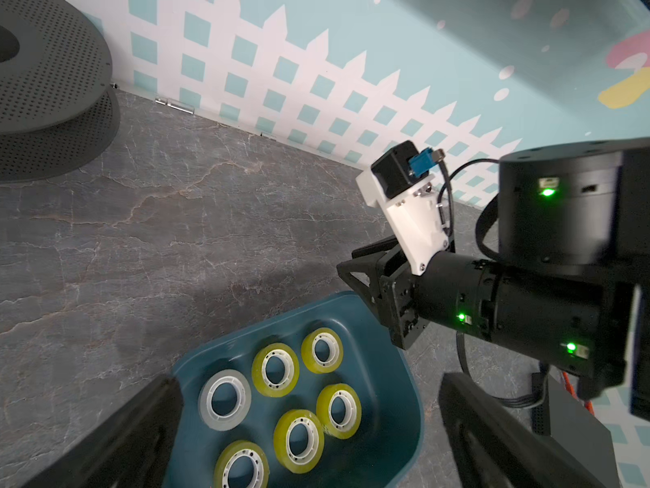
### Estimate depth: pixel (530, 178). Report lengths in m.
About 0.151 m

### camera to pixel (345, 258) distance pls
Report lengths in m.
About 0.414 m

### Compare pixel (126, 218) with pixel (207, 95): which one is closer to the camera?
Pixel (126, 218)

